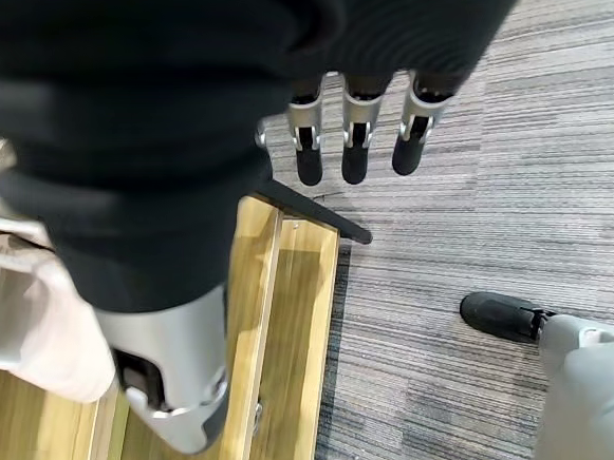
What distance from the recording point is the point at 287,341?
0.57 meters

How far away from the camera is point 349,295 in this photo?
655mm

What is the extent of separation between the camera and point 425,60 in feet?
0.23

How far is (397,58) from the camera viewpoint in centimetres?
6.7

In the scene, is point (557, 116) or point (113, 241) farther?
point (557, 116)

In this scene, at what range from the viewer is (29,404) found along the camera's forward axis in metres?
0.29

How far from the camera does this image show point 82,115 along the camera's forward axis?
1.54 inches

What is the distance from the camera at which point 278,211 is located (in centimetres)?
40.7

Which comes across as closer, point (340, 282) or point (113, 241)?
point (113, 241)

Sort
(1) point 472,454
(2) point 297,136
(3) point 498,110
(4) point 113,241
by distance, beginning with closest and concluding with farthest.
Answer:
(4) point 113,241, (2) point 297,136, (1) point 472,454, (3) point 498,110

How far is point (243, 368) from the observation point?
0.38 m

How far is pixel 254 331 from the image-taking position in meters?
0.39

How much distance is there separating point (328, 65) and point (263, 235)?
0.35 metres

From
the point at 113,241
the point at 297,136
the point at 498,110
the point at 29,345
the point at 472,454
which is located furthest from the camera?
the point at 498,110

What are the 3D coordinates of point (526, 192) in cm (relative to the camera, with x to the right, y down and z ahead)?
(35.5, -6.0, 56.0)

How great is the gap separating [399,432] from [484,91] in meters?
0.62

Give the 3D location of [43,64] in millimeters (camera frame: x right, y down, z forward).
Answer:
(-30, -19, 37)

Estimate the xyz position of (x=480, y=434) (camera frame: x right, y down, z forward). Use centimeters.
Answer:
(27.1, 32.1, 51.9)

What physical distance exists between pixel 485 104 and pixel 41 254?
680mm

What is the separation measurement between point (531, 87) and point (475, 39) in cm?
65.5

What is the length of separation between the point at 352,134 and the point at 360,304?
1.712 feet

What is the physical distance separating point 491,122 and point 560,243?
0.753ft
